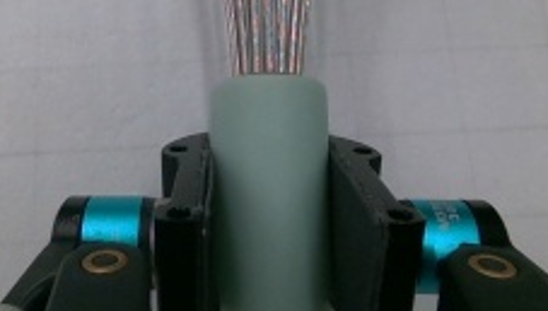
Given the pale green handle located at 266,155 and the surface at 211,13, the farther one from the lens is the surface at 211,13.
Going straight from the surface at 442,276 to the pale green handle located at 266,155 covers 3 centimeters.
The picture puts the surface at 322,104 at a depth of 9 centimeters.
As far as I can tell, the surface at 493,138 is 12 centimeters from the camera.
